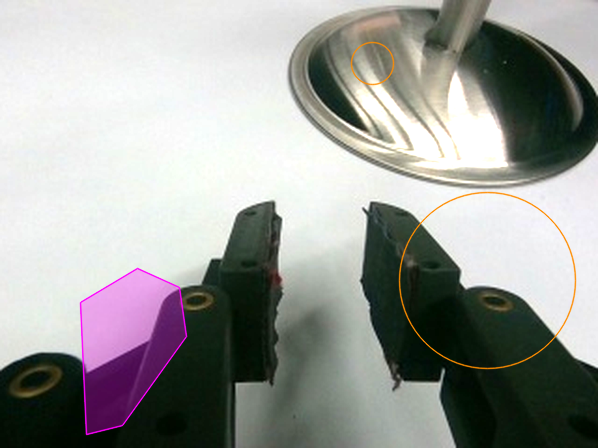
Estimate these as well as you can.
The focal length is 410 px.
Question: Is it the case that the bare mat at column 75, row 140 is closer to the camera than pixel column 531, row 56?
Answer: Yes

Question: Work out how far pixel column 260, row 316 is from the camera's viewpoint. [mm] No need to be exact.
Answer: Roughly 69 millimetres from the viewpoint.

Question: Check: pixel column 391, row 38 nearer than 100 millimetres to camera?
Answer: No

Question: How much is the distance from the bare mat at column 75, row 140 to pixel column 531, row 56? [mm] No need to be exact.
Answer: My estimate is 215 millimetres.

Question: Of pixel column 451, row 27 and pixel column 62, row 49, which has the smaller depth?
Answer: Pixel column 451, row 27 is closer to the camera.

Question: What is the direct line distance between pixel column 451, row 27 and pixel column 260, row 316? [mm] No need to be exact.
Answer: About 159 millimetres.

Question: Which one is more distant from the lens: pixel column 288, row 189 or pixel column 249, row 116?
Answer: Pixel column 249, row 116, by depth.

